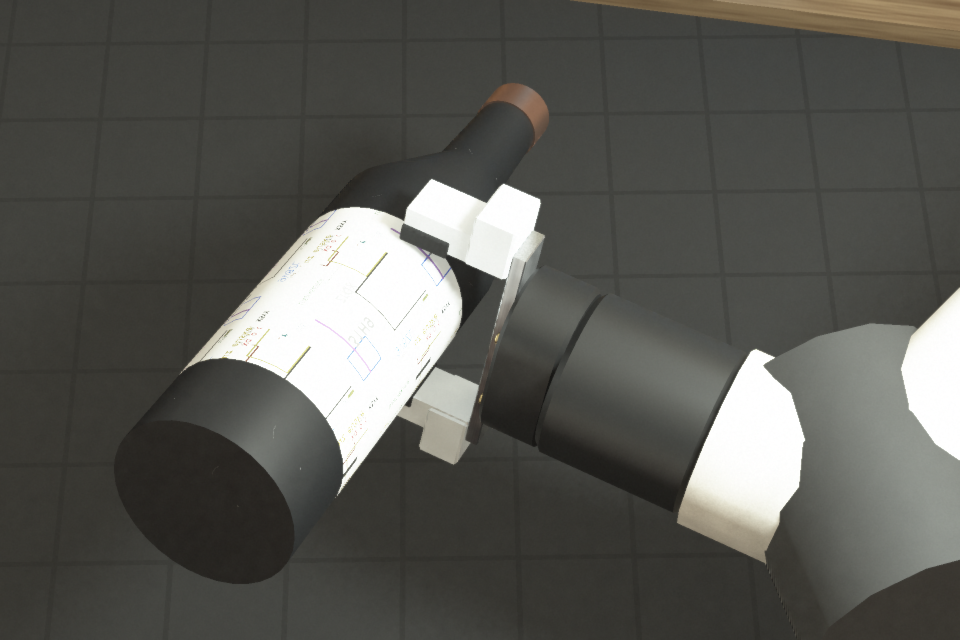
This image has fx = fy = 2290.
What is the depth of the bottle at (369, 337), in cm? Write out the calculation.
True size ≈ 7.5 cm
Opposite edges: (274, 266), (423, 378)
Apparent size = √((423 - 274)² + (378 - 266)²) = 186 px
Distance = focal length × true size / apparent size = 2290 × 7.5 / 186 = 92.3 cm
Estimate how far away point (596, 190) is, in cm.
118.0
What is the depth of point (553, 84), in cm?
122.2
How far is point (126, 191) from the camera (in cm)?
117.9
